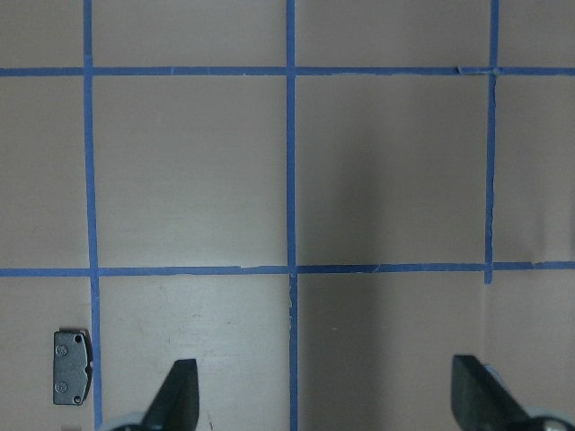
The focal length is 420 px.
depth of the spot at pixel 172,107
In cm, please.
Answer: 49.8 cm
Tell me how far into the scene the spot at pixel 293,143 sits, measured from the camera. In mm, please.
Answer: 503 mm
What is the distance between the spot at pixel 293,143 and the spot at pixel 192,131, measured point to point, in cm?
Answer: 12.1 cm
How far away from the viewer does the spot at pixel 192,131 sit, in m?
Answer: 0.500 m
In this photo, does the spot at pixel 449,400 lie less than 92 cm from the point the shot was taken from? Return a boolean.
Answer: true
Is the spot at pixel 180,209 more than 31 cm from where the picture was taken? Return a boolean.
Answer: true
